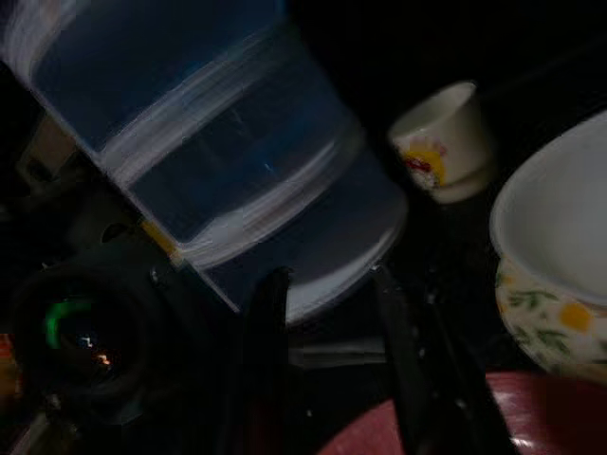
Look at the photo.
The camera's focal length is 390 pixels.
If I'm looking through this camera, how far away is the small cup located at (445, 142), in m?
~0.335 meters
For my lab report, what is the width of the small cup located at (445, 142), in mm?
~77 millimeters
